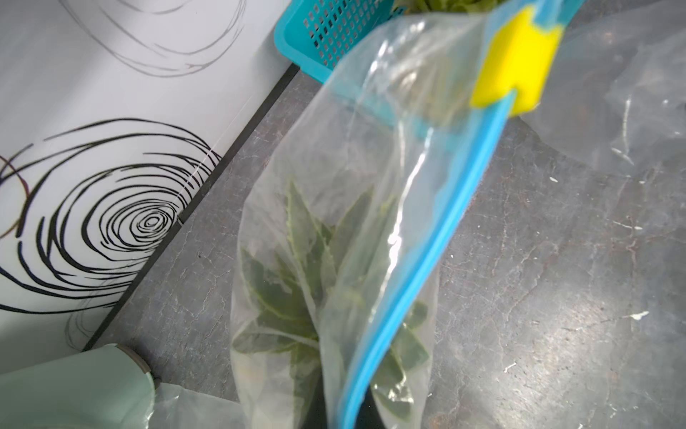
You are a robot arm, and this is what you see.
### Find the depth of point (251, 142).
In camera coordinates, point (251, 142) has a depth of 0.388 meters.

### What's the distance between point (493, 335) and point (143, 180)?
A straight line from point (493, 335) to point (143, 180) would be 0.495 meters long.

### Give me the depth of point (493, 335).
From the viewpoint of this photo, point (493, 335) is 0.272 meters away.

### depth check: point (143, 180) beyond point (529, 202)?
Yes

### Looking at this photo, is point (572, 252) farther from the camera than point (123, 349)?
No

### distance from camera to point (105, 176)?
The distance from the camera to point (105, 176) is 0.305 meters.

